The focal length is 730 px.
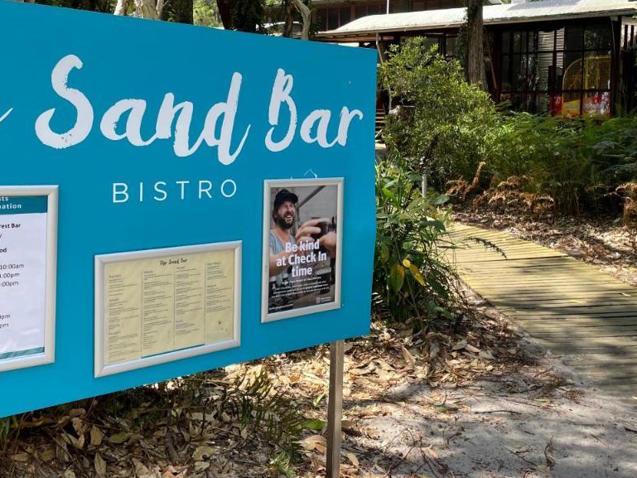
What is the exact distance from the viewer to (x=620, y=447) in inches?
143

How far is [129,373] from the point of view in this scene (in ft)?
7.19

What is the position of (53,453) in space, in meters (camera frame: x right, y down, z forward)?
(-1.08, 0.87, 3.11)

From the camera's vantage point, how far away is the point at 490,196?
10.2 metres

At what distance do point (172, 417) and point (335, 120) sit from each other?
1.65 m

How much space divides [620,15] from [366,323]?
623 inches

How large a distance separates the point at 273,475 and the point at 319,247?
116 cm

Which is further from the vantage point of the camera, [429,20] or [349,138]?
[429,20]

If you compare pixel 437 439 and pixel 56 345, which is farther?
pixel 437 439

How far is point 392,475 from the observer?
11.1 feet

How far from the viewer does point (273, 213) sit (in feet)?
8.14

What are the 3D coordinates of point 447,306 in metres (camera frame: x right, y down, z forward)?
(0.98, 0.51, 5.48)

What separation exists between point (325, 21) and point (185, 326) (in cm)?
2774

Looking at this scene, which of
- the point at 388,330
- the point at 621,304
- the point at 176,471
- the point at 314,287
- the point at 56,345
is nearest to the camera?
the point at 56,345

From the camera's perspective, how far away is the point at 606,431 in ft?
12.6

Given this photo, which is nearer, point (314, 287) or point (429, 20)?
point (314, 287)

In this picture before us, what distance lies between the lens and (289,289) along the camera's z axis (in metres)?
2.55

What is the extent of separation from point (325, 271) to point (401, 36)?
18918mm

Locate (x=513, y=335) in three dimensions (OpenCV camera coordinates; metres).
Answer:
(1.45, 0.72, 5.37)

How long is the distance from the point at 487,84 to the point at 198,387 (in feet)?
51.4

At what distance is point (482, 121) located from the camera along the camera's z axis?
11064 mm

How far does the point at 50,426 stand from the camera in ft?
10.3

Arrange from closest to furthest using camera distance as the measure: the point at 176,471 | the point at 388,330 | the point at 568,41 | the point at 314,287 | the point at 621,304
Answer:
the point at 314,287 < the point at 176,471 < the point at 388,330 < the point at 621,304 < the point at 568,41
